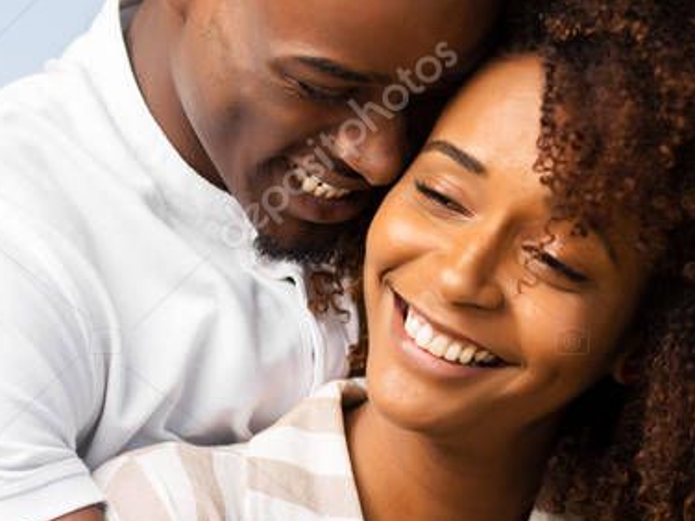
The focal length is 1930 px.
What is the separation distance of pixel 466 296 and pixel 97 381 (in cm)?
29

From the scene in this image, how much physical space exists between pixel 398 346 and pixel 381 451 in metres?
0.15

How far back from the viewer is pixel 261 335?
1.58 m

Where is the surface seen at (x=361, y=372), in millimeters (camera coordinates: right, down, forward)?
(12, 99, 1703)

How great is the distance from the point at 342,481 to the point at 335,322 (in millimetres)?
182

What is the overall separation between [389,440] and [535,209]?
0.85ft

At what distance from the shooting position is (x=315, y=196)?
1514 mm

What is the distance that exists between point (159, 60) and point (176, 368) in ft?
0.84

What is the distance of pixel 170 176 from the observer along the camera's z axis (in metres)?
1.51

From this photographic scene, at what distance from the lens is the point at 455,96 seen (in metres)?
1.47

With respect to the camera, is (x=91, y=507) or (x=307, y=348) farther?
(x=307, y=348)

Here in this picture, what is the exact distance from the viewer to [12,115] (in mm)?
1519

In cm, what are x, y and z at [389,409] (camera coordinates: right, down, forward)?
(3, 11, 145)

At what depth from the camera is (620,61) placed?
1.40 metres

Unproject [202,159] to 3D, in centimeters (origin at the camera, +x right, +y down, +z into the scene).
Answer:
(-12, -8, 153)

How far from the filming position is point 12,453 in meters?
1.32

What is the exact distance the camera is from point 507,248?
55.8 inches

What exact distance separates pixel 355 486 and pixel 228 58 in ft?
1.18

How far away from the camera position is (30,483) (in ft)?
4.33
